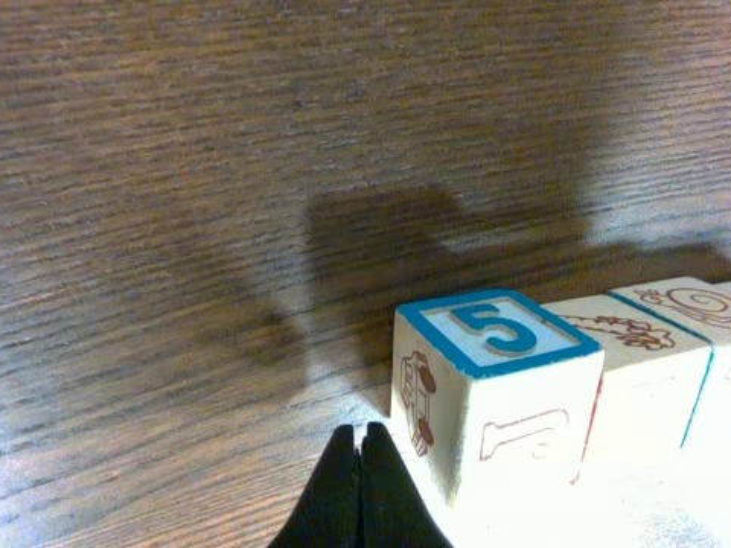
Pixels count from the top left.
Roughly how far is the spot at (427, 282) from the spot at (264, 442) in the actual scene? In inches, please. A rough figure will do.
Around 2 in

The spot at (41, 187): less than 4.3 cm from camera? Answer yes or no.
No

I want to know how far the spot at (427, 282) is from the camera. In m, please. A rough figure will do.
Around 0.11 m

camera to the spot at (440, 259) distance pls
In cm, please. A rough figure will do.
Around 11 cm

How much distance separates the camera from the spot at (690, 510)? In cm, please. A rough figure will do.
Around 19 cm

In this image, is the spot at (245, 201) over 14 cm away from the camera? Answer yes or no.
No

